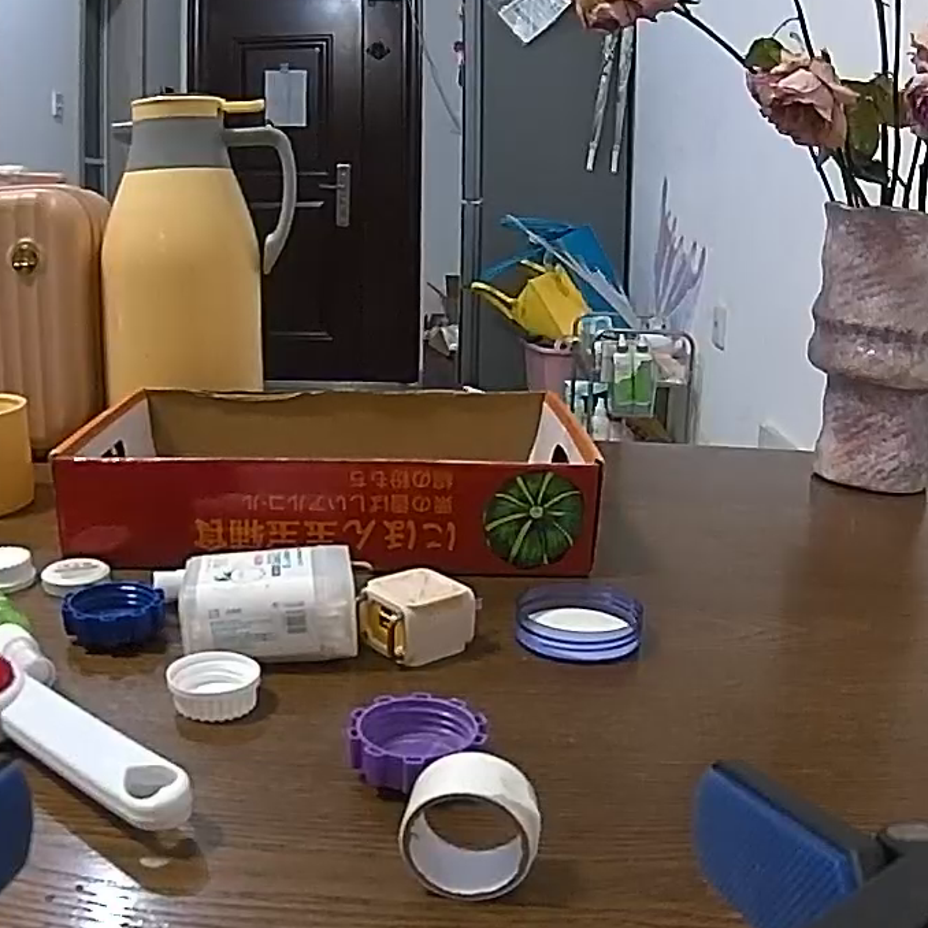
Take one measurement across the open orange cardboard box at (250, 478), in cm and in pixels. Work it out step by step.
Real size ≈ 33.0 cm
Edges: (52, 473), (602, 488)
Apparent size = √((602 − 52)² + (488 − 473)²) = 550 px
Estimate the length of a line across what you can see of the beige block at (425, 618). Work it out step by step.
Real size ≈ 5.9 cm
Edges: (359, 618), (477, 618)
Apparent size = 477 − 359 = 118 px
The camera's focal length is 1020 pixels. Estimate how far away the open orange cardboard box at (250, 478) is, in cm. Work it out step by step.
Distance from the camera = focal length × real size / apparent size = 1020 × 33.0 / 550 = 61.2 cm
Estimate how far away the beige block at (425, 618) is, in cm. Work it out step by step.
Distance from the camera = focal length × real size / apparent size = 1020 × 5.9 / 118 = 51.0 cm
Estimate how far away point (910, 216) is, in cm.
71.6
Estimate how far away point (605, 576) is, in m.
0.616
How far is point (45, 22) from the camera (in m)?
3.166
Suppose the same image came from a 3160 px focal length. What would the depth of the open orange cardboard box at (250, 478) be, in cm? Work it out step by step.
Distance from the camera = focal length × real size / apparent size = 3160 × 33.0 / 550 = 189.6 cm
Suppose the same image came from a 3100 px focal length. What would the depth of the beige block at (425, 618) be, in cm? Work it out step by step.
Distance from the camera = focal length × real size / apparent size = 3100 × 5.9 / 118 = 155.0 cm
